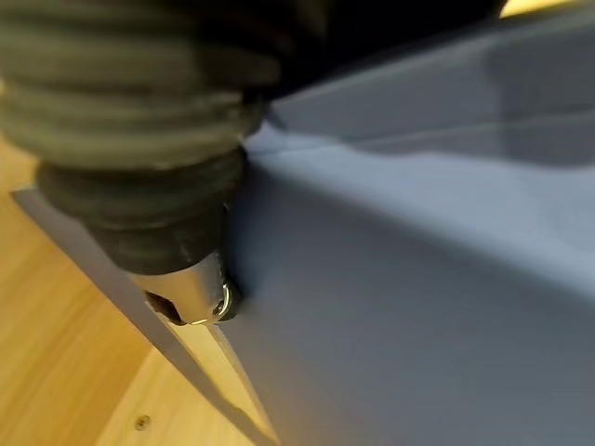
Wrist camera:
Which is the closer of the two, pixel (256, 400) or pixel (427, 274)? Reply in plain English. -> Pixel (427, 274), it seems.
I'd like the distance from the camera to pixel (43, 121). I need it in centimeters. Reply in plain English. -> Looks like 4.2 cm.
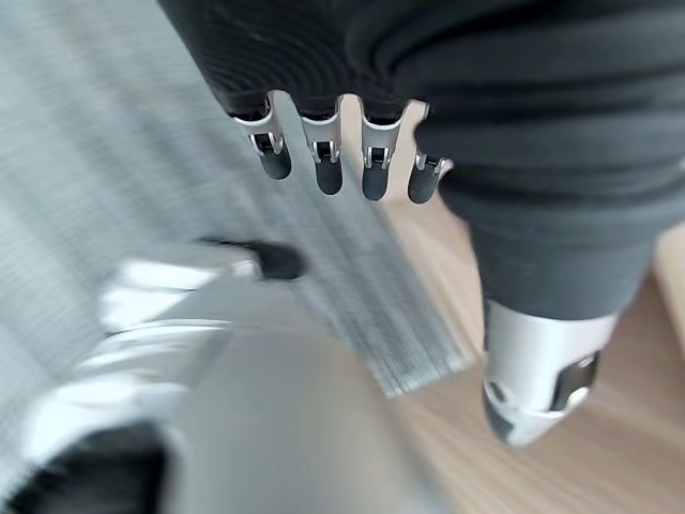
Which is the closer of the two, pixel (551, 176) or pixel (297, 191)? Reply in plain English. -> Pixel (551, 176), it seems.
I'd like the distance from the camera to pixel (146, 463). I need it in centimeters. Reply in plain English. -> Looks like 15.0 cm.
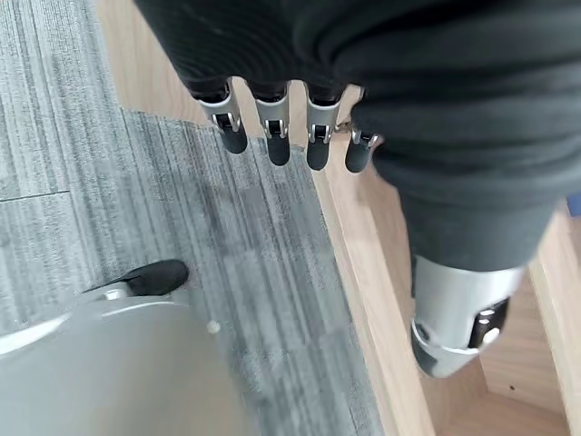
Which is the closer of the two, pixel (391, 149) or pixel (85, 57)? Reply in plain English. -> Pixel (391, 149), it seems.
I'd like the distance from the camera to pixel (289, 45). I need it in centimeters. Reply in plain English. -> Looks like 6.6 cm.
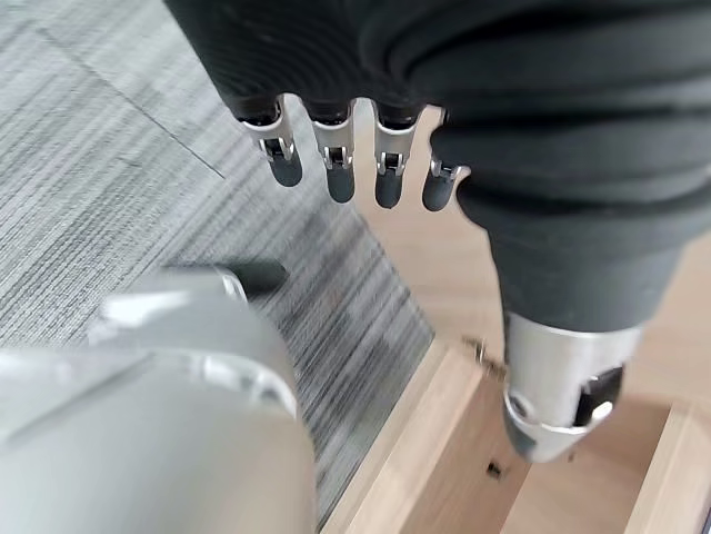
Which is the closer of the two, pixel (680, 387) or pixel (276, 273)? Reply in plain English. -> Pixel (680, 387), it seems.
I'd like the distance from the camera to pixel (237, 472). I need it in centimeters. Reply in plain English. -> Looks like 14.5 cm.
